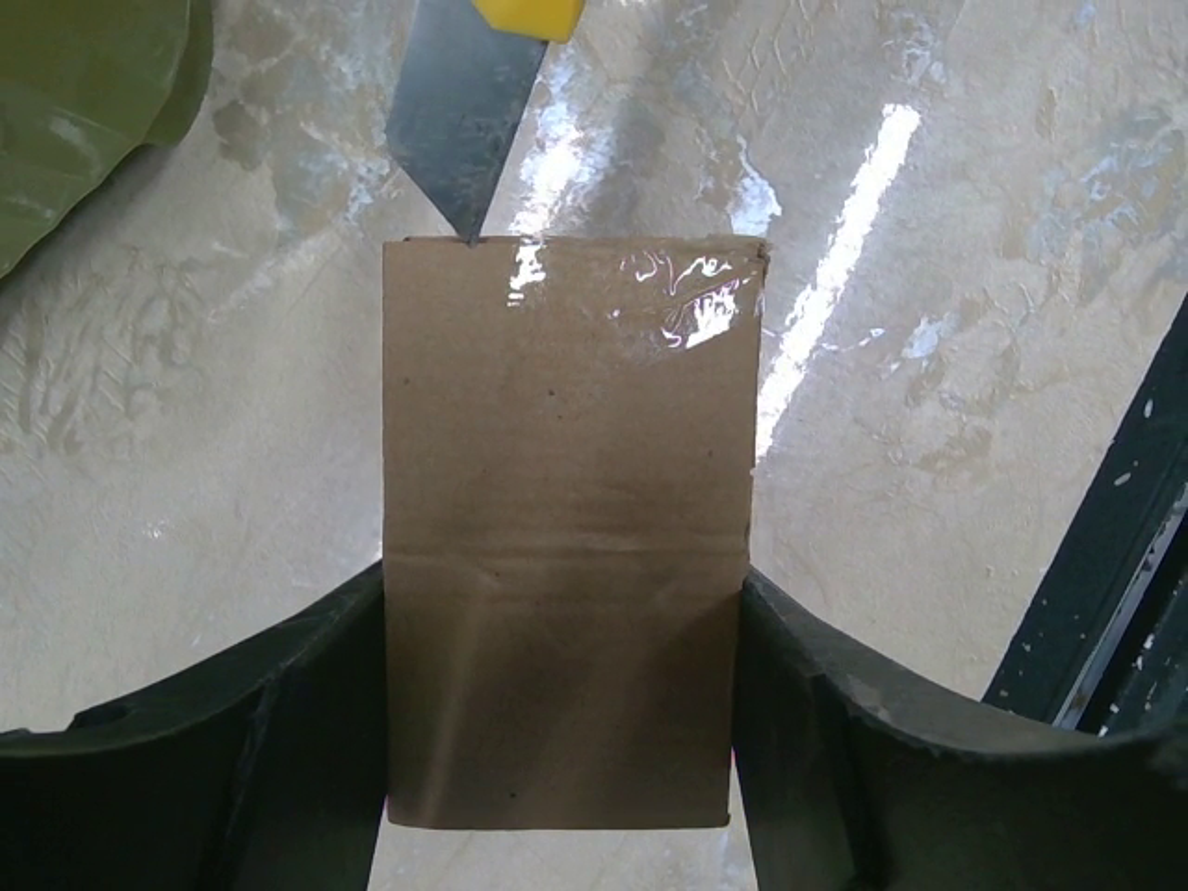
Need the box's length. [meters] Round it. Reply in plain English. About 0.10 metres, I think.
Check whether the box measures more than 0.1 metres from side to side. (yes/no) No.
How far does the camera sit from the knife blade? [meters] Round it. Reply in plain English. The depth is 0.10 metres.
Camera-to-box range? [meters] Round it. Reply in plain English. Roughly 0.12 metres.
